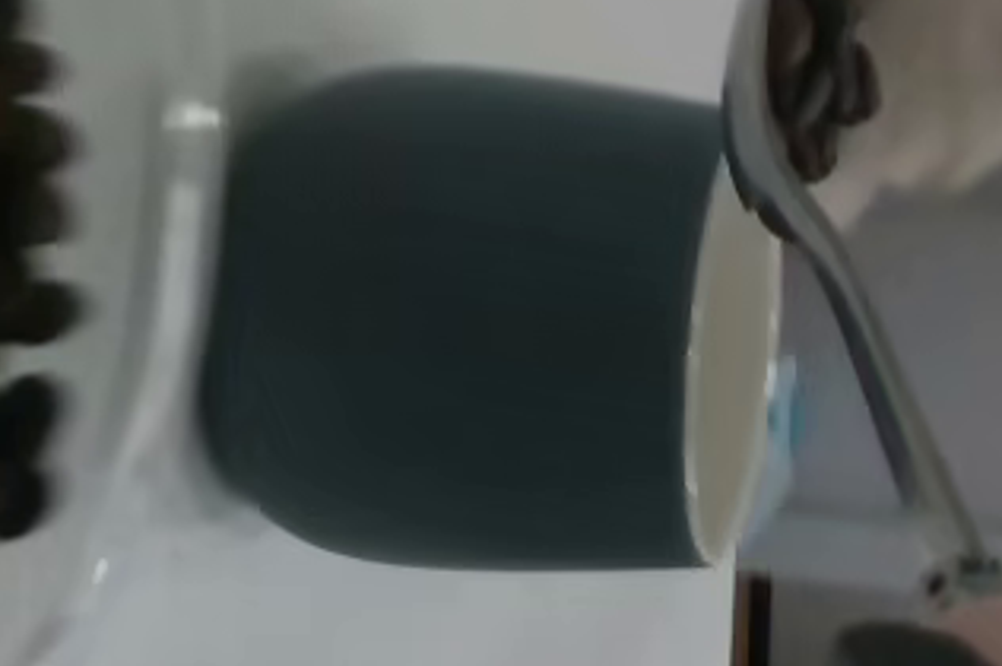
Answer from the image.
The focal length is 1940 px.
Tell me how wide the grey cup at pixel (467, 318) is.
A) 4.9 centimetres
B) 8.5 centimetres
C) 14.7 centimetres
B)
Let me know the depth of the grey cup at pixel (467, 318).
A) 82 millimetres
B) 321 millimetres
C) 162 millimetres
B)
